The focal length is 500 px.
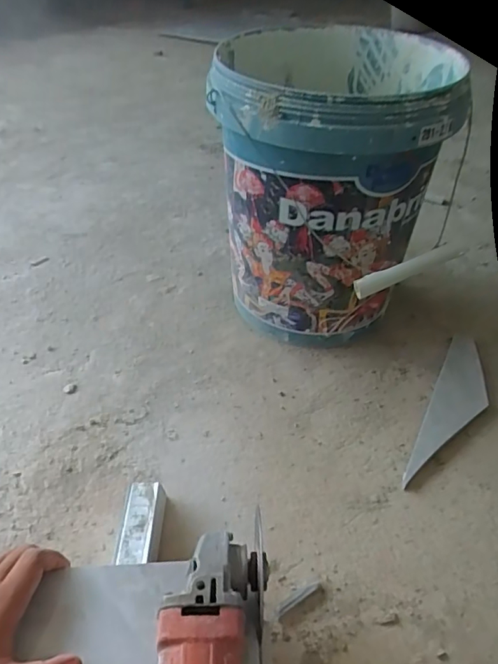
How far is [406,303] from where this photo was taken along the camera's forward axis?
0.818 metres

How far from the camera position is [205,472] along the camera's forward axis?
1.906 ft

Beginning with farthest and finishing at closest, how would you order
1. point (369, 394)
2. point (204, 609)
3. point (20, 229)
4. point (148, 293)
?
point (20, 229) → point (148, 293) → point (369, 394) → point (204, 609)

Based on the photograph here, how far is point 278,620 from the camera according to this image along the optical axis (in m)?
0.463

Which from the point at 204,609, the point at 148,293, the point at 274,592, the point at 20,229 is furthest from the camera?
the point at 20,229

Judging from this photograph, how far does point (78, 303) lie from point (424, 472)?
1.901ft

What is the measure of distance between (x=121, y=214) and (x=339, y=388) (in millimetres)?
614

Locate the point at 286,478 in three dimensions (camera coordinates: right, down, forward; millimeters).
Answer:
(43, 171, 578)

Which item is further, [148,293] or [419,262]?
[148,293]

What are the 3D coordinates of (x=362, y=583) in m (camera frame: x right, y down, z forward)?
(0.112, 0.248, 0.491)

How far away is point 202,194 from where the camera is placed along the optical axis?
1.088 m

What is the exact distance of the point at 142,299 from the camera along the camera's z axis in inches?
32.50

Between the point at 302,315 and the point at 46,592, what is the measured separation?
44.8 centimetres

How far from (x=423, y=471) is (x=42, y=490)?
438 mm

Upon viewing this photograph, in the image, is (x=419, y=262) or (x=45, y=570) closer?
(x=45, y=570)

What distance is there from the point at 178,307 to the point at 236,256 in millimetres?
150

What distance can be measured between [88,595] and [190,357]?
36.1cm

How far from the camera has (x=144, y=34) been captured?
7.030 ft

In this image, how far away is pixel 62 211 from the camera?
3.426 ft

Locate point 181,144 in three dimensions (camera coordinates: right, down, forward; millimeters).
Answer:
(-179, -496, 1312)

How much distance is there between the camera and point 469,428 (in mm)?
630

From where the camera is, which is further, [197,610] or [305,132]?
[305,132]

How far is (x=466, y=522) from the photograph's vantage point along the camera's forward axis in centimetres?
53.8
